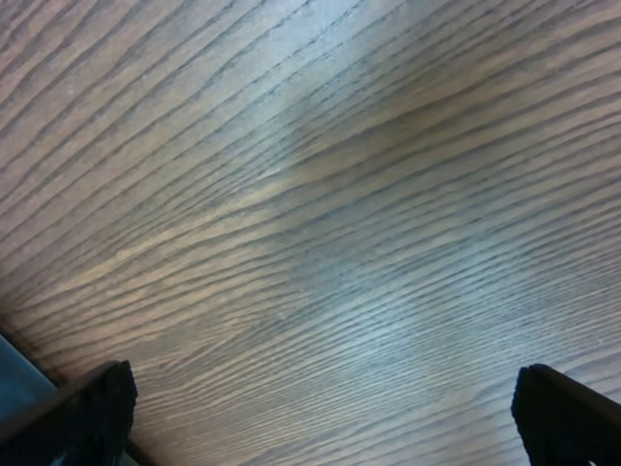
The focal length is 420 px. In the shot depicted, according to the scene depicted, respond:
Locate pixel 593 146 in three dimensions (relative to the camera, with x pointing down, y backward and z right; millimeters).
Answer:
(-37, -176, 122)

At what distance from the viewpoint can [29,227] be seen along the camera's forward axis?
0.235 m

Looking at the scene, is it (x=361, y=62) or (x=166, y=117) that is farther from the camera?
(x=166, y=117)

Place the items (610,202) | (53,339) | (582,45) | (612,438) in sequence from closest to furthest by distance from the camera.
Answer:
1. (612,438)
2. (582,45)
3. (610,202)
4. (53,339)

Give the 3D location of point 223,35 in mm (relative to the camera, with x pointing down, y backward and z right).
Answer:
(-84, -179, -37)

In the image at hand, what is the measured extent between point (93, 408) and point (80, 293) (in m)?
0.193

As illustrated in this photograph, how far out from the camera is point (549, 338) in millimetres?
218

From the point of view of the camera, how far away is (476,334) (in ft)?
0.734

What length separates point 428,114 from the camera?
180 millimetres

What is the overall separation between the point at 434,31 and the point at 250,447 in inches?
10.71

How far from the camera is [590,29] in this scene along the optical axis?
0.519 feet

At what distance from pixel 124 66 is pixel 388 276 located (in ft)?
0.524

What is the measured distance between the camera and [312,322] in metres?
0.235

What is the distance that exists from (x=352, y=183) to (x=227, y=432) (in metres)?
0.195

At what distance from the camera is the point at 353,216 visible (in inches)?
8.07

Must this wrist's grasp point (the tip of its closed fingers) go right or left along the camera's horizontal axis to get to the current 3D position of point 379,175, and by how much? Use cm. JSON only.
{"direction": "right", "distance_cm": 2.9}

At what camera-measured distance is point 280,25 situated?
0.174 metres

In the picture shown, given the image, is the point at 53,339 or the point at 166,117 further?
the point at 53,339

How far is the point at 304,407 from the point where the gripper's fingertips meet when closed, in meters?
0.184

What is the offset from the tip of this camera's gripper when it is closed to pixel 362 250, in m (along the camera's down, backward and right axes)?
(-0.026, -0.117, 0.024)

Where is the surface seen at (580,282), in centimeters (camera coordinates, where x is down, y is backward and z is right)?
(2.5, -20.2, 13.4)

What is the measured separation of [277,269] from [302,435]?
125 millimetres

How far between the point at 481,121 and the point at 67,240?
22.2 cm

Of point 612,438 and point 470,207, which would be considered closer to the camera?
point 612,438

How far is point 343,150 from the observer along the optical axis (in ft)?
0.630

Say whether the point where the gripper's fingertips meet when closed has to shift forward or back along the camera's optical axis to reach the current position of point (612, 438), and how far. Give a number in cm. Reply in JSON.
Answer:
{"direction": "back", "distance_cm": 3.2}

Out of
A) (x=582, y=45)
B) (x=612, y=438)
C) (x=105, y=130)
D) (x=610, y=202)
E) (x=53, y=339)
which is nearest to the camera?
(x=612, y=438)
